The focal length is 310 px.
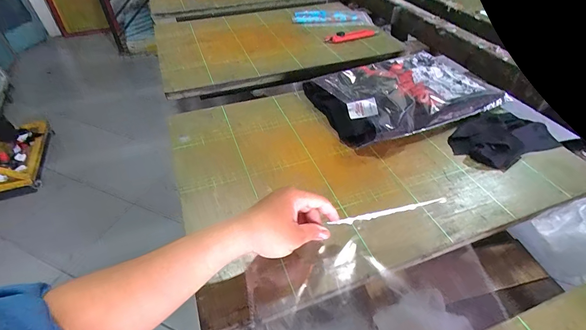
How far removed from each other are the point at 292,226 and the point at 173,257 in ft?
0.373

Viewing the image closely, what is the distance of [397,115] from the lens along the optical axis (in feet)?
1.752

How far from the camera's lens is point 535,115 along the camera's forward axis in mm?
621

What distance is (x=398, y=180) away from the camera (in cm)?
47.5

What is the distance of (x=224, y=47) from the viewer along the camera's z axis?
92.5 cm

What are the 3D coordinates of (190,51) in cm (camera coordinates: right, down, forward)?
(-27.2, -30.1, 83.3)

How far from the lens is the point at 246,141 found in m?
0.551

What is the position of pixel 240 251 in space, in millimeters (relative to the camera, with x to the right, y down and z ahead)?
(-50, 82, 299)

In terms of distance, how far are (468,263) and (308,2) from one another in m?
1.241

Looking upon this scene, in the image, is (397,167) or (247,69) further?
(247,69)

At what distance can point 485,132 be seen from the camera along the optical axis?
54.6 cm

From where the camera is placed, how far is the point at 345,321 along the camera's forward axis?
0.997 feet

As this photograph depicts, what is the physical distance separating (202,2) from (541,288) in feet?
4.598

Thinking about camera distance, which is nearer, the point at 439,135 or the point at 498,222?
the point at 498,222

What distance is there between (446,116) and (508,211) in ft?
0.648

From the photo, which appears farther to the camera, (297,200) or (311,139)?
(311,139)

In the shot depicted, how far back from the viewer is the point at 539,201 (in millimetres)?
449

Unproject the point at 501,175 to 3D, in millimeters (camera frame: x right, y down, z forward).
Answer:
(323, 16, 485)

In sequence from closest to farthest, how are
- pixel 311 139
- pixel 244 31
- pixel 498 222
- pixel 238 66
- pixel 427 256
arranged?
pixel 427 256, pixel 498 222, pixel 311 139, pixel 238 66, pixel 244 31

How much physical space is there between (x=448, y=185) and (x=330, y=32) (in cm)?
68.2

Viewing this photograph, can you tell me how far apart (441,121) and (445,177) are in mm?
120

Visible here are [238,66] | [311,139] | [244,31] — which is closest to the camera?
[311,139]

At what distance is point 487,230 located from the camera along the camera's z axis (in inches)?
16.10
